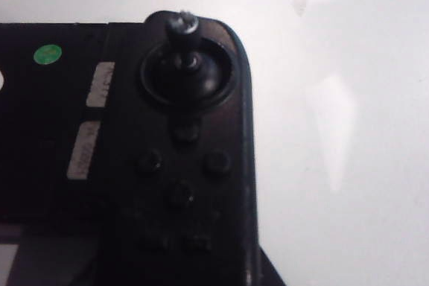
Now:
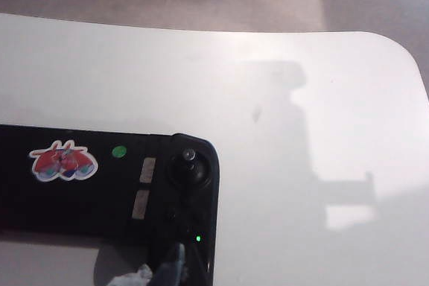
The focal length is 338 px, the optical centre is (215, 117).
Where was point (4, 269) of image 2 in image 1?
out of view
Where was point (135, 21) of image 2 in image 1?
out of view
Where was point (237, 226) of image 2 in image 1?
[286, 188]
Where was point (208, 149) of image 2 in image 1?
[224, 33]
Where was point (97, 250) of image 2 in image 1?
[14, 247]
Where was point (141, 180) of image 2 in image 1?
[88, 103]
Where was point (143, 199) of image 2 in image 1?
[90, 139]
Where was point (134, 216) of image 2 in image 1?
[71, 174]
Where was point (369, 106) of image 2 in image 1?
out of view
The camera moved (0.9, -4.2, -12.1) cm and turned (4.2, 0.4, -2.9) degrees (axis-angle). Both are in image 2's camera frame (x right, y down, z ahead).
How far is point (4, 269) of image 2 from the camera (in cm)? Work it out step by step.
In image 1: out of view, so can't triangulate
Estimated depth ≈ 22.6 cm
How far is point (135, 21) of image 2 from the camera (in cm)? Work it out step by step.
In image 1: out of view, so can't triangulate
Estimated depth ≈ 144.0 cm
